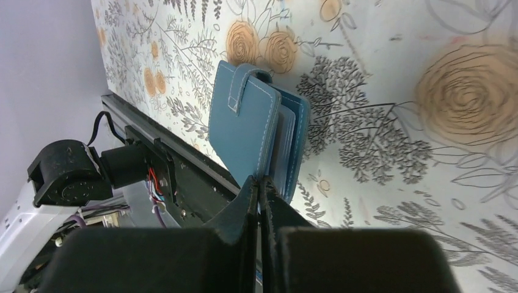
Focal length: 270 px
### Is the separation between the blue folding card holder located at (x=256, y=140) and the tool tip below 5 cm?
yes

